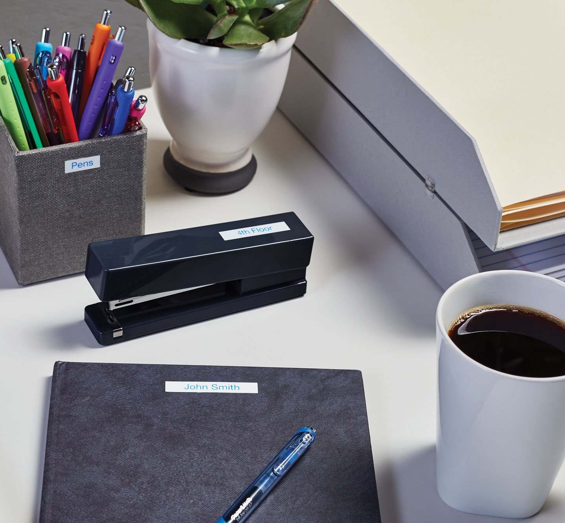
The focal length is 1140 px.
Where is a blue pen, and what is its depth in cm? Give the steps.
Position in the image: (269, 476)
Edges: (228, 522), (312, 429)
Apparent size = √((312 − 228)² + (522 − 429)²) = 125 px
Actual size ≈ 6.9 cm
Distance from the camera = focal length × actual size ÷ apparent size = 1140 × 6.9 ÷ 125 = 62.9 cm
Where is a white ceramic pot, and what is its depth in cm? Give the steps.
Position in the image: (215, 97)
Edges: (148, 19), (248, 163)
Apparent size = √((248 − 148)² + (163 − 19)²) = 175 px
Actual size ≈ 11.8 cm
Distance from the camera = focal length × actual size ÷ apparent size = 1140 × 11.8 ÷ 175 = 76.9 cm
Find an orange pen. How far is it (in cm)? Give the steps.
Position in the image: (95, 56)
Edges: (79, 116), (106, 9)
Apparent size = √((106 − 79)² + (116 − 9)²) = 110 px
Actual size ≈ 7.0 cm
Distance from the camera = focal length × actual size ÷ apparent size = 1140 × 7.0 ÷ 110 = 72.5 cm
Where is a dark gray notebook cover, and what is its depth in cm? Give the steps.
Position in the image: (203, 444)
Edges: (48, 444), (370, 447)
Apparent size = √((370 − 48)² + (447 − 444)²) = 322 px
Actual size ≈ 18.0 cm
Distance from the camera = focal length × actual size ÷ apparent size = 1140 × 18.0 ÷ 322 = 63.7 cm
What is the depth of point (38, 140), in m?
0.699
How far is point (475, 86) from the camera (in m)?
0.774
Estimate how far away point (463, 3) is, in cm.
84.3
